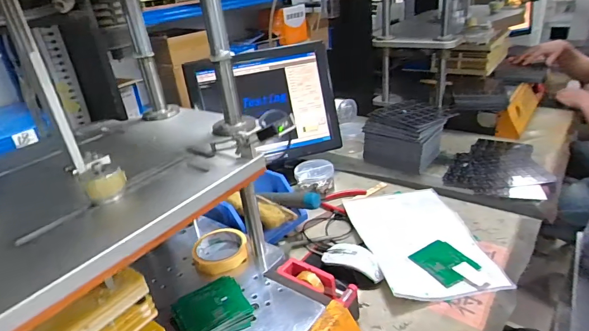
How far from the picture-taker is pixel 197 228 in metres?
0.730

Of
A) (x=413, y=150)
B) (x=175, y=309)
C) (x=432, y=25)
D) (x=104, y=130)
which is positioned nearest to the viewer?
(x=175, y=309)

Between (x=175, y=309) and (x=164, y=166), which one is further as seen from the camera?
(x=175, y=309)

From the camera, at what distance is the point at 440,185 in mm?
911

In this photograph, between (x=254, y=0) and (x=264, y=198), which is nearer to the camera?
(x=264, y=198)

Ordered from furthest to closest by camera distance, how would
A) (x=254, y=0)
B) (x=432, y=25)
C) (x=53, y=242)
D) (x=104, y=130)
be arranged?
1. (x=254, y=0)
2. (x=432, y=25)
3. (x=104, y=130)
4. (x=53, y=242)

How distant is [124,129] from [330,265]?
413 mm

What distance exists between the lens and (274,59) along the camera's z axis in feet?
2.995

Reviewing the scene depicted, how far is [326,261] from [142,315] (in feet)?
1.207

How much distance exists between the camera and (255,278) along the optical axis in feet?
1.920

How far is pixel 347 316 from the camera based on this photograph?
1.640 ft

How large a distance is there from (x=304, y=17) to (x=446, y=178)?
184.9cm

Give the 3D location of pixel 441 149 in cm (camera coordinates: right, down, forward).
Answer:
(40.4, -4.5, 103.2)

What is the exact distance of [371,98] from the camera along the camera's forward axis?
1.272 m

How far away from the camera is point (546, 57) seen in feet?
4.148

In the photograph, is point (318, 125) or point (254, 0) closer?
point (318, 125)

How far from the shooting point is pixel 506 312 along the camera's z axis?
58.5cm

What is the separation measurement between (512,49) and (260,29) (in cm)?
150.8

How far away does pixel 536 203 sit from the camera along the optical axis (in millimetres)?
781

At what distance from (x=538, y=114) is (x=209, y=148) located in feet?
4.076

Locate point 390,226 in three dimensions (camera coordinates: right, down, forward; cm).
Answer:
(19.8, 12.6, 77.3)

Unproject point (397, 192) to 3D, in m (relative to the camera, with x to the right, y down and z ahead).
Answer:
(0.232, 0.061, 0.845)

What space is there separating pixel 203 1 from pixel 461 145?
83.1 centimetres
